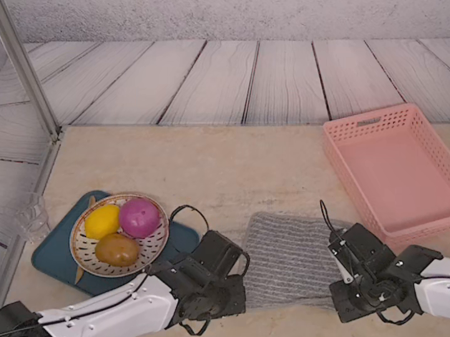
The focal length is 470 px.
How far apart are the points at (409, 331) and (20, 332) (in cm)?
69.2
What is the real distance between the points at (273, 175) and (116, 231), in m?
0.388
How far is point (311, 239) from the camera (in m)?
1.015
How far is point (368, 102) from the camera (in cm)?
121.3
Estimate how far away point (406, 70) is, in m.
1.147
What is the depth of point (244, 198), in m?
1.092
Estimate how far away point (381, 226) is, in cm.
94.2
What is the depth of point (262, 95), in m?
1.194
